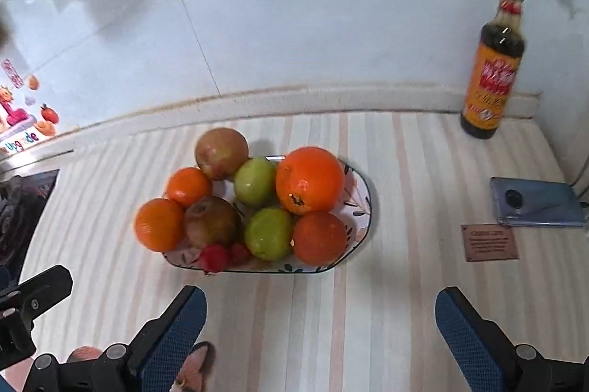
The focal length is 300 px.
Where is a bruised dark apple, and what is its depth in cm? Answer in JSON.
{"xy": [221, 149], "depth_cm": 32.8}
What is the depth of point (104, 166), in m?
0.465
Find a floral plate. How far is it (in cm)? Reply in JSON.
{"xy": [355, 204], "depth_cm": 34.4}
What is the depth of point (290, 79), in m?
0.421
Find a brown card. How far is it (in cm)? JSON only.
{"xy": [485, 243], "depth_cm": 31.7}
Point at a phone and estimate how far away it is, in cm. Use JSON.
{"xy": [520, 202], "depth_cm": 33.1}
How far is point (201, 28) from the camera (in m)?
0.336
